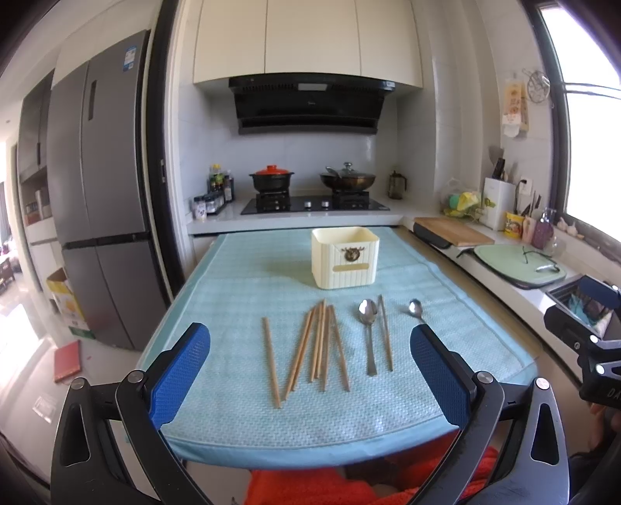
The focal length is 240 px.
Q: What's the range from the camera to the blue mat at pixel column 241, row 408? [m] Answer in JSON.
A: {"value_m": 0.291}
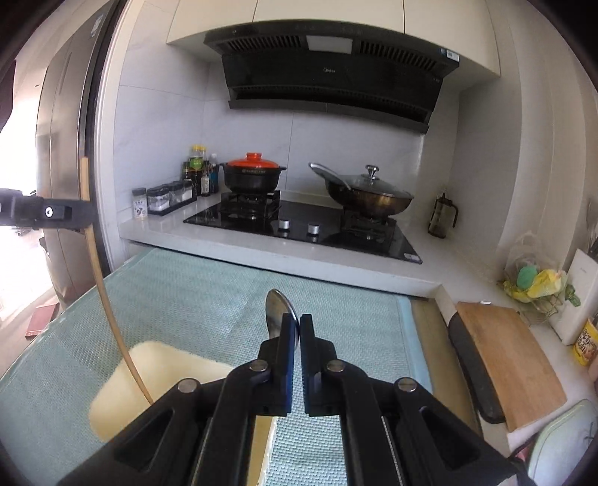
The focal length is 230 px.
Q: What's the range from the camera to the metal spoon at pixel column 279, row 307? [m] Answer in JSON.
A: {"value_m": 0.130}
